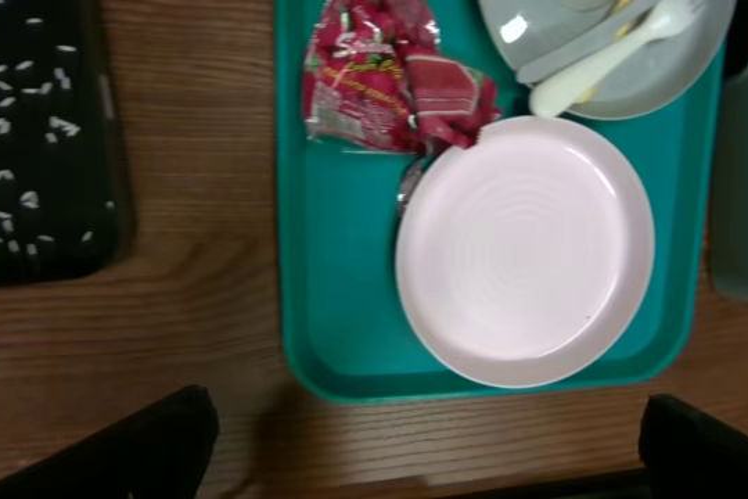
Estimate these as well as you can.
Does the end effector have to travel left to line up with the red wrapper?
Yes
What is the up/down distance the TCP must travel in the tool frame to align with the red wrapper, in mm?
35 millimetres up
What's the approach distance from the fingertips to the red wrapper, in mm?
208 millimetres
